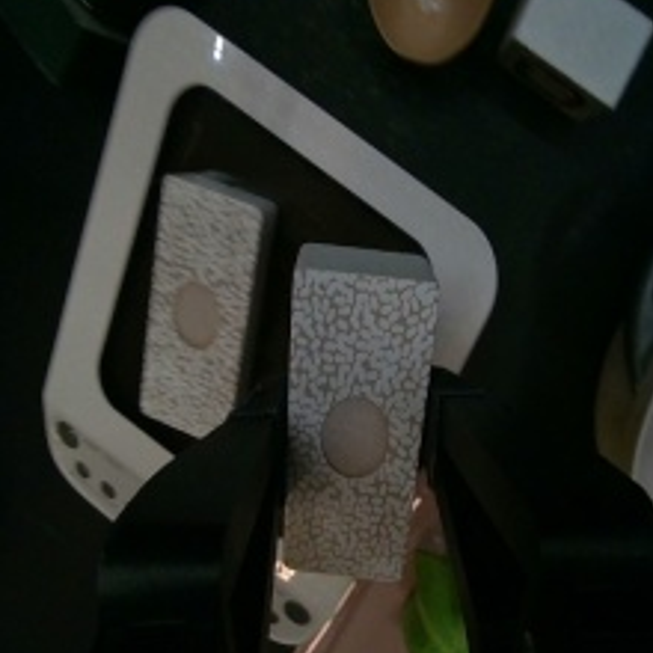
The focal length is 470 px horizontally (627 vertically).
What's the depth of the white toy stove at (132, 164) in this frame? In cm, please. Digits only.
19.8
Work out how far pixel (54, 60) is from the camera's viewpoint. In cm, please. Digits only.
18.0
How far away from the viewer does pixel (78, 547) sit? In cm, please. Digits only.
25.8
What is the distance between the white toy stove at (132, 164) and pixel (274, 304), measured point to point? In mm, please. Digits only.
75
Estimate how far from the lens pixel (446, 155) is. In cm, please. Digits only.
18.5
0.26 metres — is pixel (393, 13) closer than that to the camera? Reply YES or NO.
YES.
